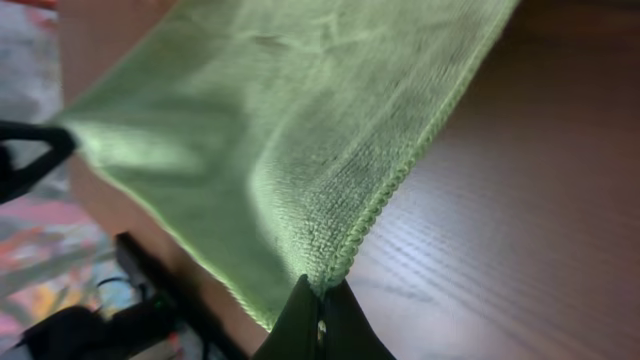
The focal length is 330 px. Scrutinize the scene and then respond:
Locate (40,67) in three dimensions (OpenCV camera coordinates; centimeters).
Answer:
(-74.8, -30.1, 87.0)

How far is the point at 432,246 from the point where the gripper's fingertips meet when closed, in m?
0.153

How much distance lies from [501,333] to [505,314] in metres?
0.014

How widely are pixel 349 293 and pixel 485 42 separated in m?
0.170

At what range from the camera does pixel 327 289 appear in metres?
0.081

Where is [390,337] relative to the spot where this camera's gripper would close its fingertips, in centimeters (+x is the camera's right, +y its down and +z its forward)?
(5.9, 9.2, 16.2)

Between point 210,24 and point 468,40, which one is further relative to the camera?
point 210,24

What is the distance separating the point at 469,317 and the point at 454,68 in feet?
0.527

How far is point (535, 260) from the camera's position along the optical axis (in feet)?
0.613

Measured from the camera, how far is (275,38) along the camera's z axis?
0.275 m

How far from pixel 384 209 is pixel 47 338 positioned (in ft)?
1.351

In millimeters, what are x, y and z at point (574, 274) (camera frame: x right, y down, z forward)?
(141, 52, 176)

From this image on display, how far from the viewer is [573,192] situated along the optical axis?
17.1cm

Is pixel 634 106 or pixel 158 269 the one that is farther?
pixel 158 269

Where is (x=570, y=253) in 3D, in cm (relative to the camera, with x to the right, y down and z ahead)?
(13.9, 4.1, 17.6)

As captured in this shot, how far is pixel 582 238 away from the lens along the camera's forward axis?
17.1cm

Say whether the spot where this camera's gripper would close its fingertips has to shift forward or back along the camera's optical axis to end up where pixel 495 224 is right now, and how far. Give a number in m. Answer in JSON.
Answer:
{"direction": "forward", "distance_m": 0.103}

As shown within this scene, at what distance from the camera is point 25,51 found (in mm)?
844

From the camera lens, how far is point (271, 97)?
26.6 cm

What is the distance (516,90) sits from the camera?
18.1 cm

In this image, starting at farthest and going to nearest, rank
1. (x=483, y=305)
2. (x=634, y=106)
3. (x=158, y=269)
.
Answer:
(x=158, y=269) → (x=483, y=305) → (x=634, y=106)

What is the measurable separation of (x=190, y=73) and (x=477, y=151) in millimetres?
255

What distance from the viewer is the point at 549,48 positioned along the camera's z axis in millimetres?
169

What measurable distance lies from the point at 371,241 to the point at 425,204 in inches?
2.19

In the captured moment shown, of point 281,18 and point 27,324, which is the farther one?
point 27,324

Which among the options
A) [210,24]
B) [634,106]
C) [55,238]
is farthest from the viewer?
[55,238]

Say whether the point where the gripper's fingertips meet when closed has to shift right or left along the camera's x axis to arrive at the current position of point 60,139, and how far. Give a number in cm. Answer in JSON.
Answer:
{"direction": "left", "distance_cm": 19.5}
